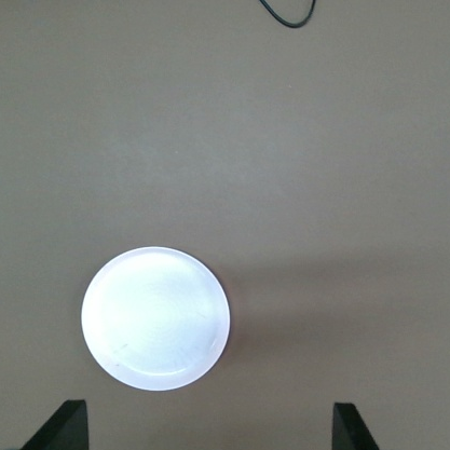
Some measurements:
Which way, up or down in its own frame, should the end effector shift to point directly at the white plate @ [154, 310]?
Shift down.
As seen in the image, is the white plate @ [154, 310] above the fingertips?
Yes.
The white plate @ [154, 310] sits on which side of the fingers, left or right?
Going by the photo, left.
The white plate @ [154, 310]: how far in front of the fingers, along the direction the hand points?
Roughly 0.371 metres ahead of the tips.
